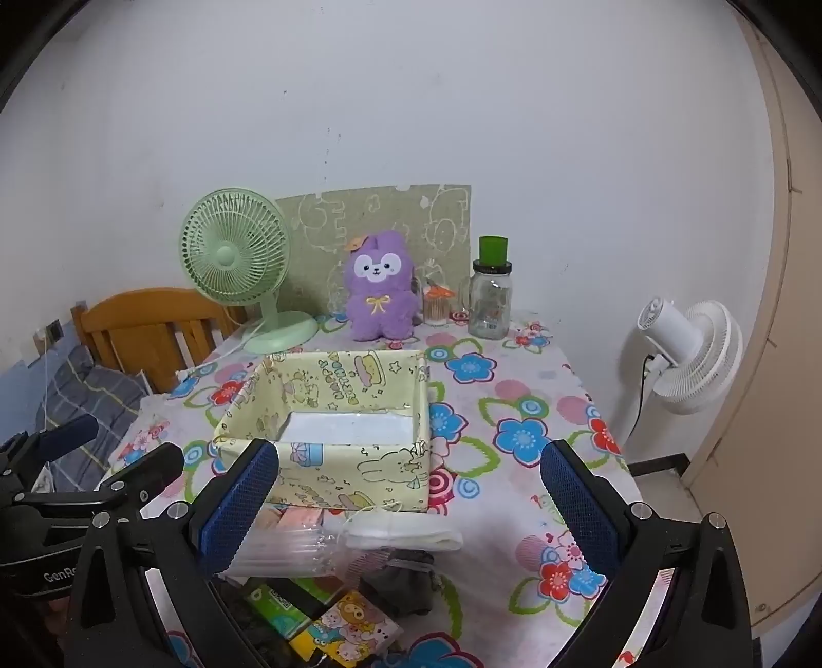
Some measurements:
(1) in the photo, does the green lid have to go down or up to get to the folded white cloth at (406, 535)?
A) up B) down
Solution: B)
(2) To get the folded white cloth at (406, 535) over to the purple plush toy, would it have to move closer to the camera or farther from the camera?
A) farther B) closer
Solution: A)
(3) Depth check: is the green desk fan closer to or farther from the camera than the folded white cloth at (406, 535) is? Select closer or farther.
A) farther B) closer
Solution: A)
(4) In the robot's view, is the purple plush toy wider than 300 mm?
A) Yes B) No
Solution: B)
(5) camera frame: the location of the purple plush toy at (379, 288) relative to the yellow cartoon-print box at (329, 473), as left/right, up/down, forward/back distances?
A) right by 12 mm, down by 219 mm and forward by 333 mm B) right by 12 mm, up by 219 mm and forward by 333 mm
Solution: B)
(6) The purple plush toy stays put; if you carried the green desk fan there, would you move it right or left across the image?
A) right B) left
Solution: A)
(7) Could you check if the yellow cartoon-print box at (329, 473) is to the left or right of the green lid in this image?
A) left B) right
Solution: A)
